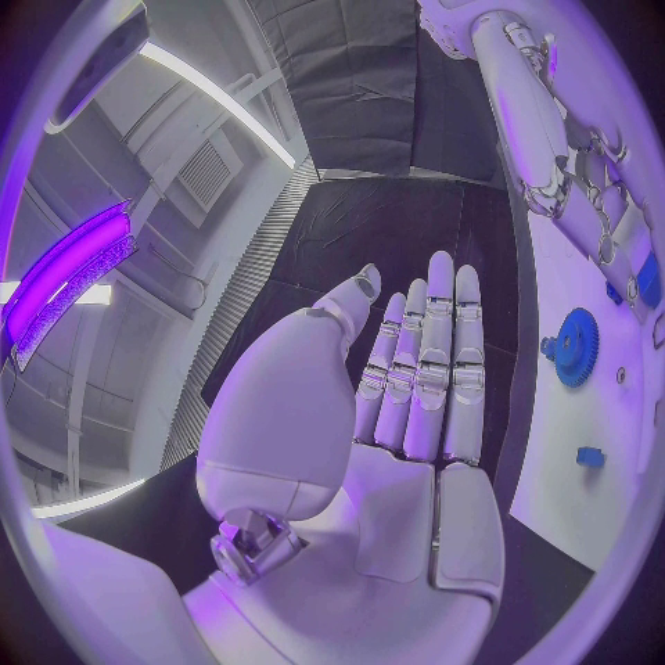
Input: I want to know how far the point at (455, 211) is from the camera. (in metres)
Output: 0.814 m
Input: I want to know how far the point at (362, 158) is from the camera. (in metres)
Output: 1.092 m
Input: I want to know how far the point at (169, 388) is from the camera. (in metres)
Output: 1.198 m
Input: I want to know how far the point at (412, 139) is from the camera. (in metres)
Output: 0.885 m
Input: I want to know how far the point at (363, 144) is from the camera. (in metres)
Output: 1.017 m
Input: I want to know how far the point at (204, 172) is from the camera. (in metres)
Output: 1.407 m
